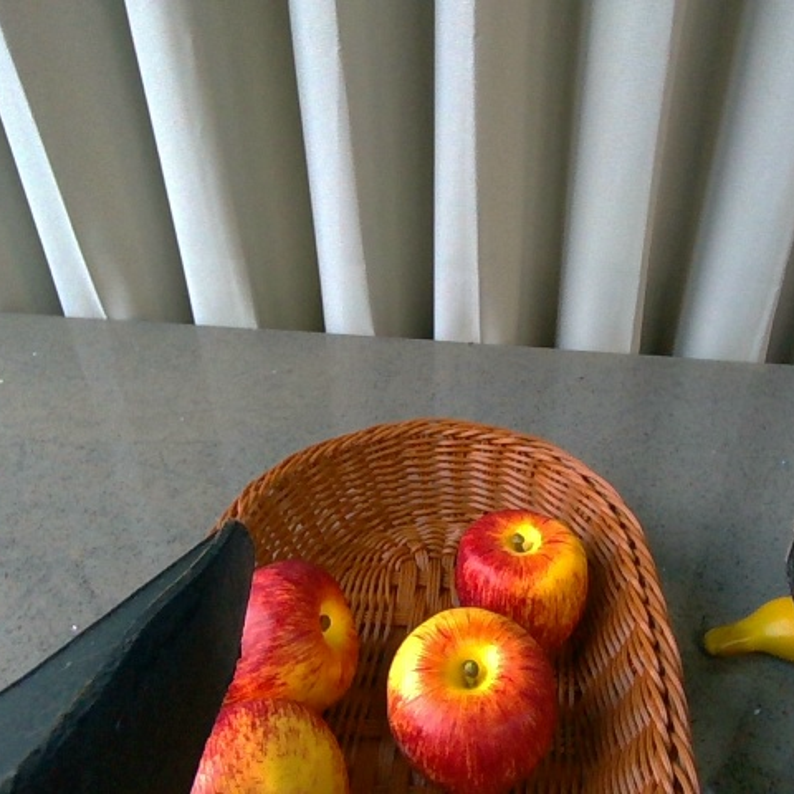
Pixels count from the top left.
* **the apple at (x=472, y=687) in-plane gripper correction (centimetres; use signs: + is right and down):** -0.1, 16.3
* **the apple at (x=472, y=687) camera distance (centimetres):** 26.7
